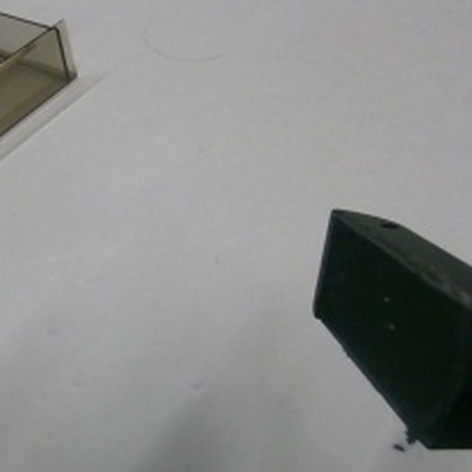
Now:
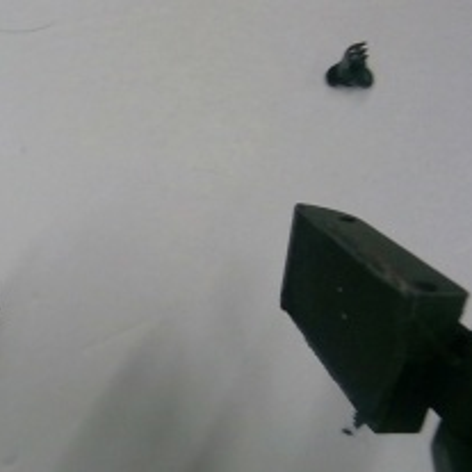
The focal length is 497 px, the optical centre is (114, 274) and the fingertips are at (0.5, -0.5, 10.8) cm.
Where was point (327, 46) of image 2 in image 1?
out of view
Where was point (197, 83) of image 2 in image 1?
[357, 102]
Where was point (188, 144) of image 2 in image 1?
[348, 151]
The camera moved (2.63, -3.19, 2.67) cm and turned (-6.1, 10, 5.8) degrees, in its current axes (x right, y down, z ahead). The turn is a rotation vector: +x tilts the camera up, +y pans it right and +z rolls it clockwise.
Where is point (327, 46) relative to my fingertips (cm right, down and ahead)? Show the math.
In image 1: out of view, so can't triangulate
Depth by eye ≈ 19.4 cm
Right of the camera = (x - centre x) · depth / focal length = (327 - 114) · 19.4 / 497 = 8.3 cm
Down from the camera = (y - centre y) · depth / focal length = (46 - 274) · 19.4 / 497 = -8.9 cm
From the fingertips = (right, down, depth) - fingertips = (8.3, -8.9, 19.4) - (0.5, -0.5, 10.8) = (7.8, -8.4, 8.6) cm
Between the fingers? no
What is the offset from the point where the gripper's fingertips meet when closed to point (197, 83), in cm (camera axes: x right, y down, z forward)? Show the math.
In image 1: (357, 102)
Lens distortion: small
Corrected for the turn = (357, 102) rotated by (6.1, -10, -5.8) degrees = (245, 34)
Disparity in y = 34 - 83 = -49 px
Pixels from centre = 34 - 274 = -240 px
Depth = (focal length · move down - pixels from centre · move ahead) / disparity = (497 · (-3.19) - (-240) · 2.67) / (-49) = (-1585.43 - (-640.8)) / (-49) = -944.63 / (-49) = 19.3 cm
Right of the camera = (x - centre x) · depth / focal length = (197 - 114) · 19.3 / 497 = 3.2 cm
Down from the camera = (y - centre y) · depth / focal length = (83 - 274) · 19.3 / 497 = -7.4 cm
From the fingertips = (right, down, depth) - fingertips = (3.2, -7.4, 19.3) - (0.5, -0.5, 10.8) = (2.7, -6.9, 8.5) cm
Between the fingers? no
